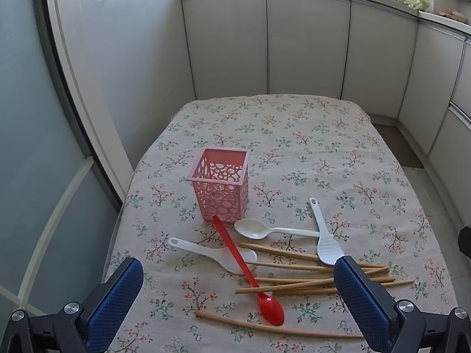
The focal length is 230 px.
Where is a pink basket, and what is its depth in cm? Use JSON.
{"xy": [227, 190], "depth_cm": 31.8}
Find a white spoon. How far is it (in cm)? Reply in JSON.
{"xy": [249, 227], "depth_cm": 36.4}
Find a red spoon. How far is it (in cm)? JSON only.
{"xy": [270, 307], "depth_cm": 27.1}
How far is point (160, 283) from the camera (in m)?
0.308
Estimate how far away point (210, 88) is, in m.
1.144
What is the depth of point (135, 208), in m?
0.398
